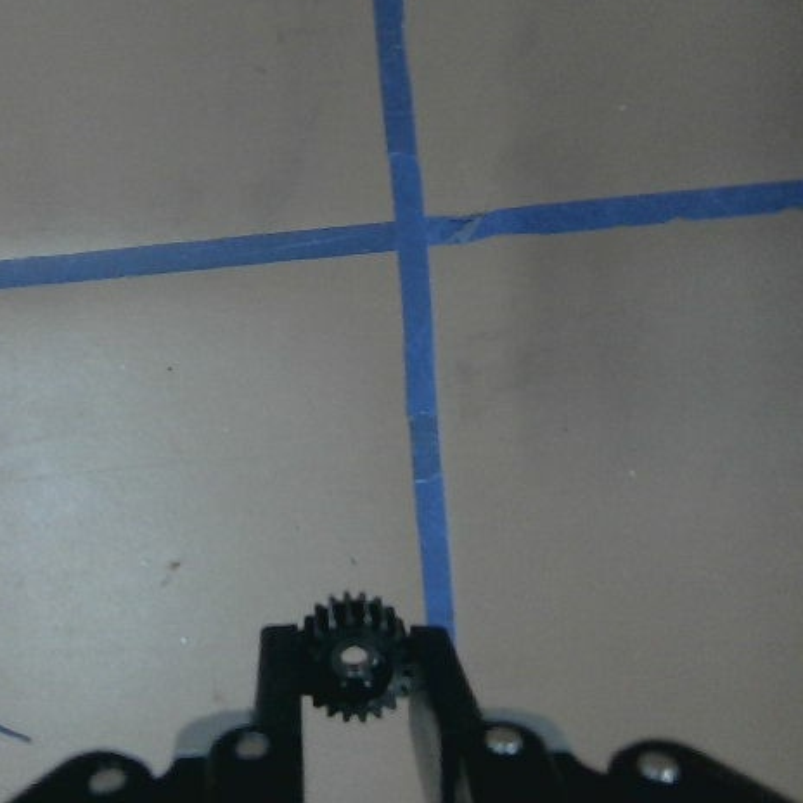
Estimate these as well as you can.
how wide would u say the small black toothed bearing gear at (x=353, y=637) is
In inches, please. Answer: 0.7in or so.
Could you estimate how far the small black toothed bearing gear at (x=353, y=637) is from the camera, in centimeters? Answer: I'd estimate 14.9cm.
